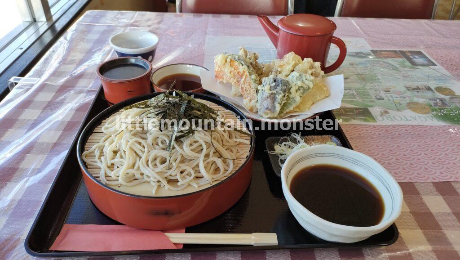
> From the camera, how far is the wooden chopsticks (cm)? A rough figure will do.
37 centimeters
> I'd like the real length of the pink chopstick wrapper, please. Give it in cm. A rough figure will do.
13 centimeters
